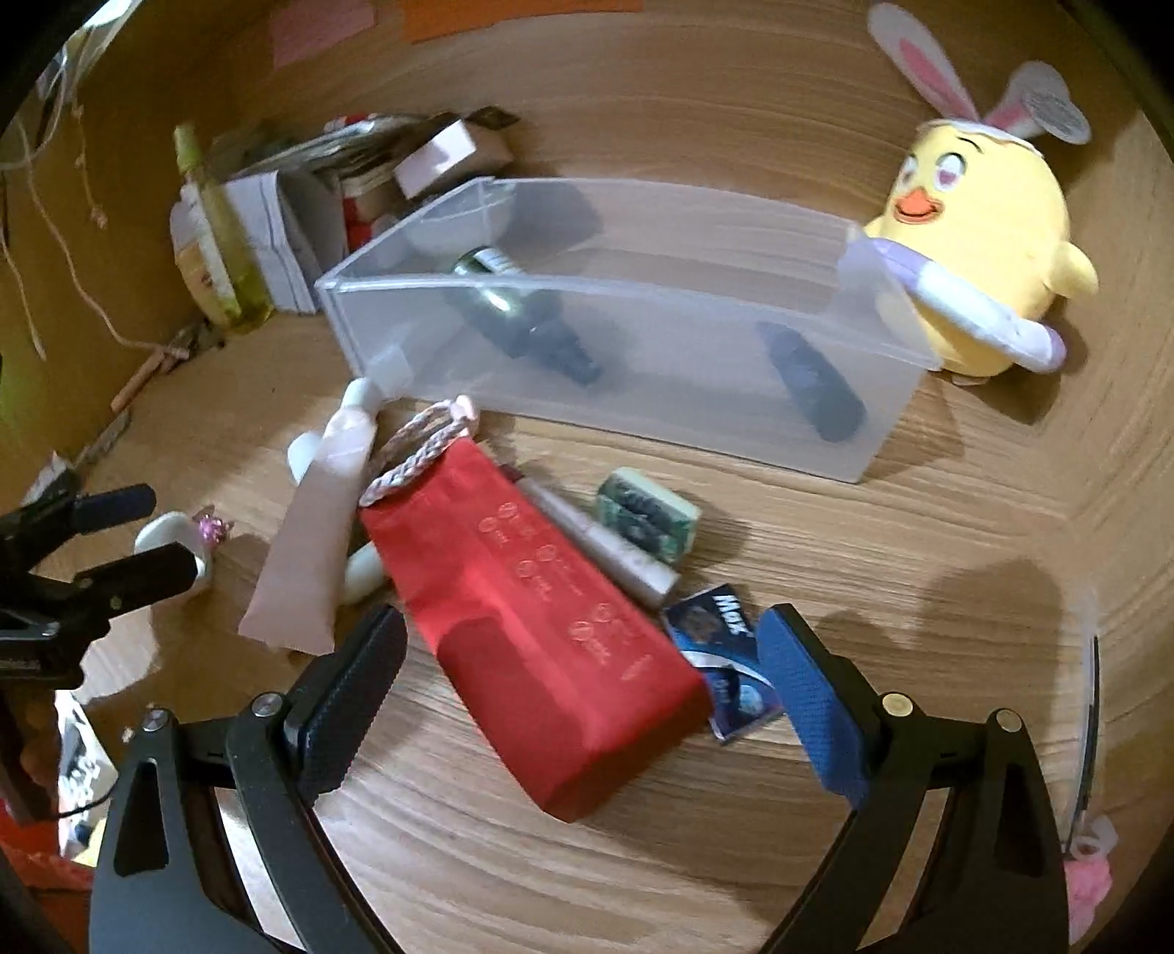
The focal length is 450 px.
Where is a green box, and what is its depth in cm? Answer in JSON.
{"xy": [646, 511], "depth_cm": 15.1}
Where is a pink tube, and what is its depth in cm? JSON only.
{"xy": [312, 544], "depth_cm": 14.4}
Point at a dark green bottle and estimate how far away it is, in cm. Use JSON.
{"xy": [514, 309], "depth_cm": 15.8}
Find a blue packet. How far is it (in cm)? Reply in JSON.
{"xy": [723, 672], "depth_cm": 12.7}
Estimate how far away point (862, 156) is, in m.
0.226
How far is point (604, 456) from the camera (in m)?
0.195
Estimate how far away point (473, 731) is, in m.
0.126
